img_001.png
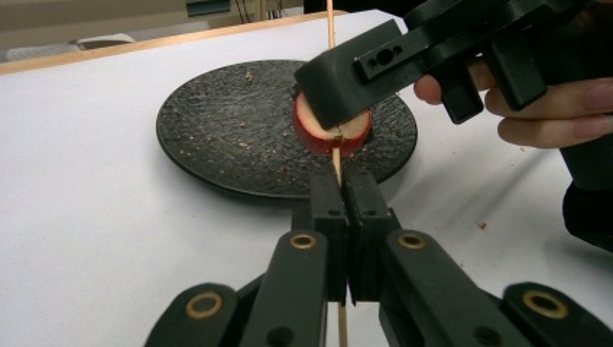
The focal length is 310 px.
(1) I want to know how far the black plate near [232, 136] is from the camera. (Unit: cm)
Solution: 25.0
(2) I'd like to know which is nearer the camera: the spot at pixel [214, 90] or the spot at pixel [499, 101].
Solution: spot at pixel [499, 101]
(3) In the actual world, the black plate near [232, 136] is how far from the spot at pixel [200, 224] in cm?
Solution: 8.2
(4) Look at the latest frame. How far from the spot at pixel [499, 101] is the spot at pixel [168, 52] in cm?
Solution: 37.5
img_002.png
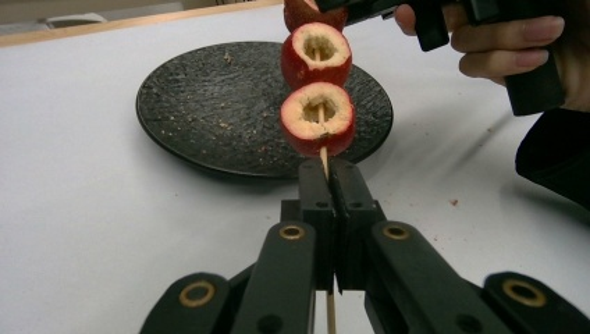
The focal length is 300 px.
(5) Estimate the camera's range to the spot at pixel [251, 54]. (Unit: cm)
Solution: 31.8
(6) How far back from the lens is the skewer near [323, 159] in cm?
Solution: 11.9
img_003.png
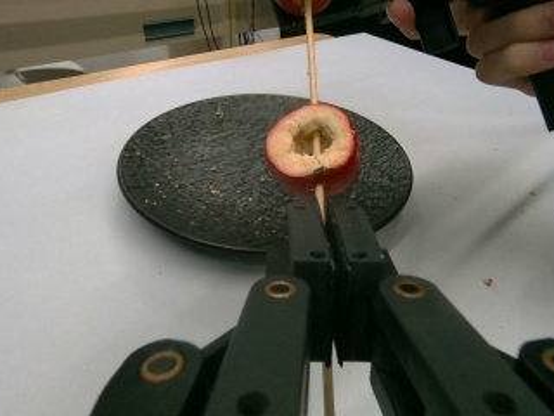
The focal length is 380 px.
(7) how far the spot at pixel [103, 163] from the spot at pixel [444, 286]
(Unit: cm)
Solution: 26.0
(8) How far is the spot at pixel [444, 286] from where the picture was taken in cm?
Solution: 21.5
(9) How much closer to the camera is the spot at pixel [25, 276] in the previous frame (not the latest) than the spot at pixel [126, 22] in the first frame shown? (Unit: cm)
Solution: 92.0
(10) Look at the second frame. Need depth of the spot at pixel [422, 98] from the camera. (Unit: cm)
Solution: 32.3
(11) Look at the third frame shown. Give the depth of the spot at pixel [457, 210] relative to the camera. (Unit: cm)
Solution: 27.2
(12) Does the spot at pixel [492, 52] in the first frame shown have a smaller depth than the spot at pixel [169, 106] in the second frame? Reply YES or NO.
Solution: YES.
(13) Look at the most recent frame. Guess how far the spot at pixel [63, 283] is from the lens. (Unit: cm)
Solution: 20.5
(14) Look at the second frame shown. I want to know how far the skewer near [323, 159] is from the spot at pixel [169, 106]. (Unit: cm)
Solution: 16.7
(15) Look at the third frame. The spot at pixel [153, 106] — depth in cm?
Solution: 37.9
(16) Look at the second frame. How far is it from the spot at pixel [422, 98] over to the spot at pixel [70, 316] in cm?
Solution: 33.5
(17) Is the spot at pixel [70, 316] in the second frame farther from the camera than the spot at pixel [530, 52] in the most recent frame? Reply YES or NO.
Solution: NO.
